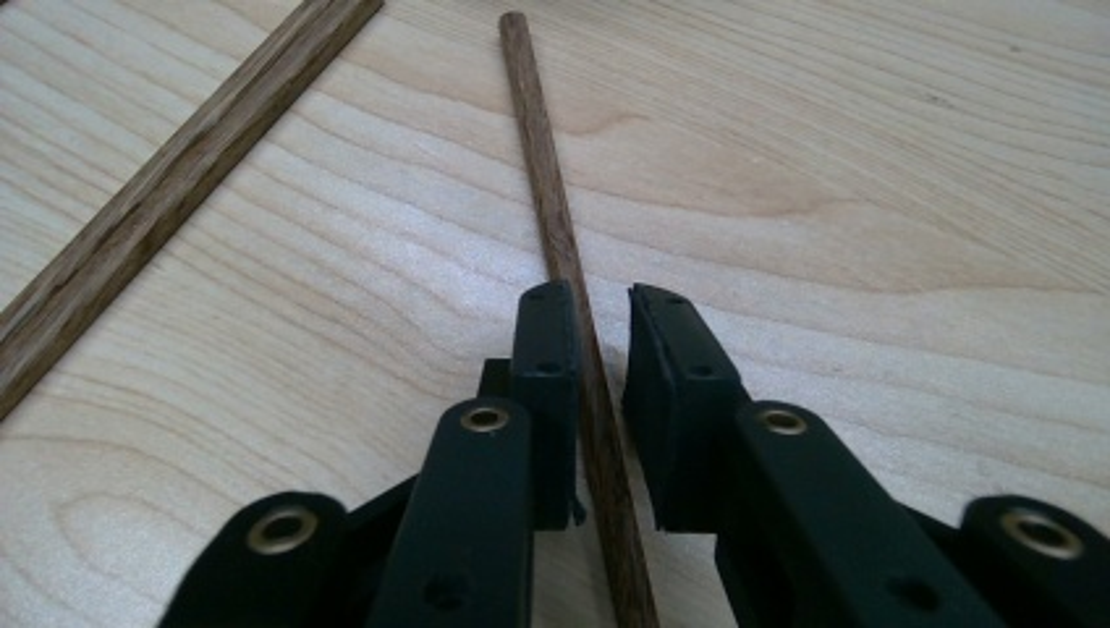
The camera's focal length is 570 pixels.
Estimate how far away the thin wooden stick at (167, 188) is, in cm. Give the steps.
Actual span ≈ 1.3 cm
Endpoints: (145, 168), (191, 210)
Span in pixels = √((191 - 145)² + (210 - 168)²) = 62 px
Distance from the camera = focal length · actual span / span in pixels = 570 · 1.3 / 62 = 12.0 cm
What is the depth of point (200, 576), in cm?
5.1
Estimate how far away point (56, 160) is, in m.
0.129
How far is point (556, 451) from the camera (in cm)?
7.4
